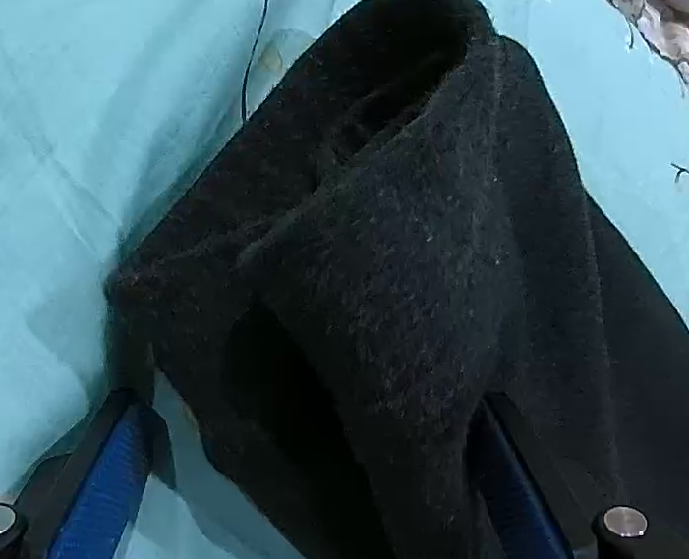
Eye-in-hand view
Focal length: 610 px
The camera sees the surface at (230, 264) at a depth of 0.10 m.
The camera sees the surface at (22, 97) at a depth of 0.11 m.
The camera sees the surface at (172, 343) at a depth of 0.10 m.
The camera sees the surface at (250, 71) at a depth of 0.14 m.
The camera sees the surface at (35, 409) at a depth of 0.10 m.
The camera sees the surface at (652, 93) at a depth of 0.31 m.
